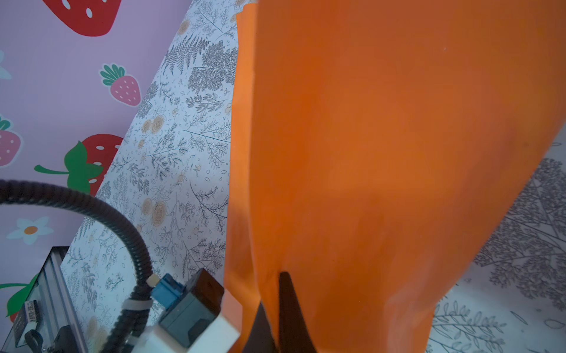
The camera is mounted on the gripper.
Operator: how much behind the spot at [246, 331] is the spot at [97, 112]
Use centimeters. Number only.
Robot: 29.3
Operator: What's the camera's distance to the spot at [49, 331] in centimeters? Number only.
Robot: 38.0
Operator: how far the spot at [188, 58] from the spot at [85, 158]
Use centimeters. Number only.
Robot: 33.8
Operator: At what distance from the camera does the spot at [85, 158] appear in centimeters? Number only.
Robot: 47.3
Operator: Tell me the distance between the spot at [97, 112] and the spot at [49, 331]. Use centimeters. Number only.
Robot: 42.7
Operator: how far is it the spot at [166, 128] to the spot at [476, 266]
Use centimeters. Number only.
Robot: 46.3
Operator: Find the distance between the spot at [476, 266] and the camera. Use centimeters. Number only.
Robot: 14.3
